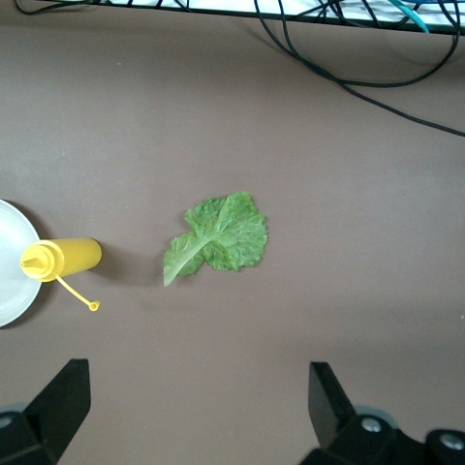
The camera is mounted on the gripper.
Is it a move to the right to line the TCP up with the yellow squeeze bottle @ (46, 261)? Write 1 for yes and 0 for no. 0
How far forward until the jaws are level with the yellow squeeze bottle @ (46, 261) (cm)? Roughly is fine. The axial distance from the jaws to the yellow squeeze bottle @ (46, 261) is 25 cm.
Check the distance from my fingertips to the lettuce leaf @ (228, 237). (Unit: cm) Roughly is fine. The straight-line distance between the gripper tips and the lettuce leaf @ (228, 237) is 38 cm.
